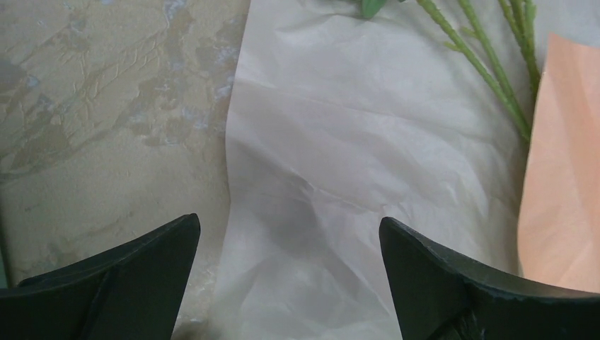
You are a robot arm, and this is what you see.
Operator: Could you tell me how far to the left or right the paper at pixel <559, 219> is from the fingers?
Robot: 8 inches right
